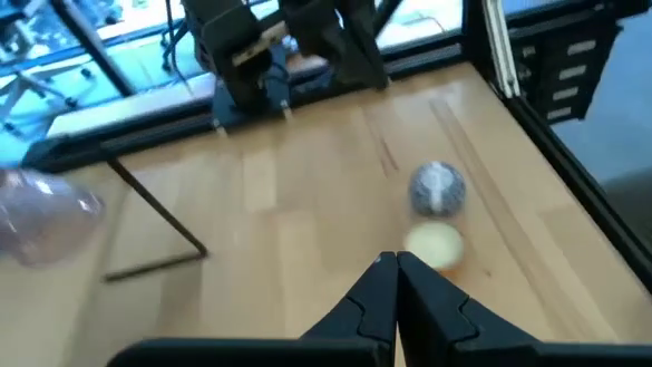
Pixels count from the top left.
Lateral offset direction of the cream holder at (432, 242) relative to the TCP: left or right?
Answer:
Right for the cream holder at (432, 242).
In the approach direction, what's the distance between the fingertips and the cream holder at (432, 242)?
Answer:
21.9cm or so.
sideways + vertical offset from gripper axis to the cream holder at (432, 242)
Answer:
Go 5.9cm to the right and 9.8cm down.
